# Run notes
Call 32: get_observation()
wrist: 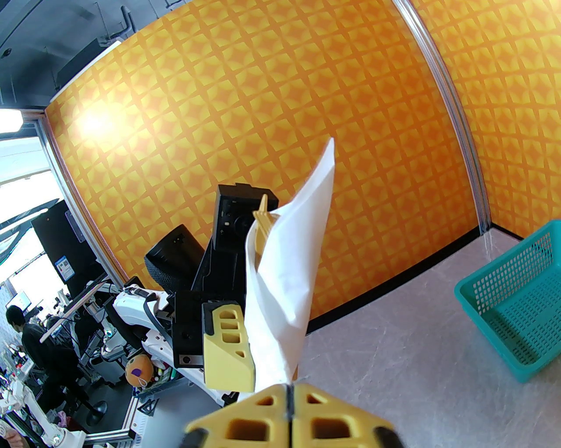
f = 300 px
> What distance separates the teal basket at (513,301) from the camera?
approx. 0.465 m
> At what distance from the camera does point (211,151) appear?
approx. 0.637 m
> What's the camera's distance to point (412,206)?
approx. 0.741 m
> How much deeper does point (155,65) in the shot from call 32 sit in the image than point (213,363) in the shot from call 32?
approx. 0.399 m
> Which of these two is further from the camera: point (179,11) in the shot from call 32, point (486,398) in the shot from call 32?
point (179,11) in the shot from call 32
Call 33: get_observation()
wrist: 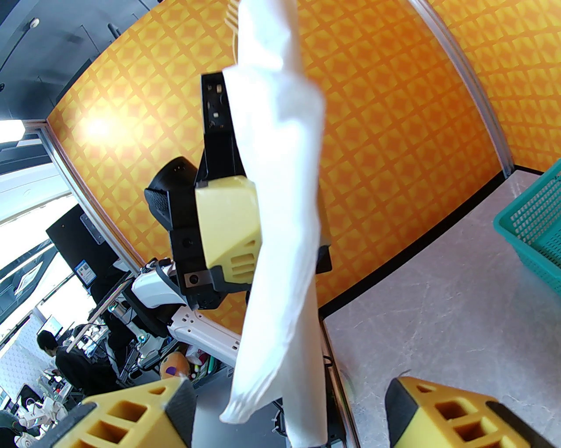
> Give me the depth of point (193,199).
approx. 0.172 m
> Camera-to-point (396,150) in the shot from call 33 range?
approx. 0.663 m
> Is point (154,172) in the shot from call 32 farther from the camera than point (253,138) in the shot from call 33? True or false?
true
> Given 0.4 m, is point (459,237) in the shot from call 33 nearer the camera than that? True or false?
false
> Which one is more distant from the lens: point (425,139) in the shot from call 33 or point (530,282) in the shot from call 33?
point (425,139) in the shot from call 33
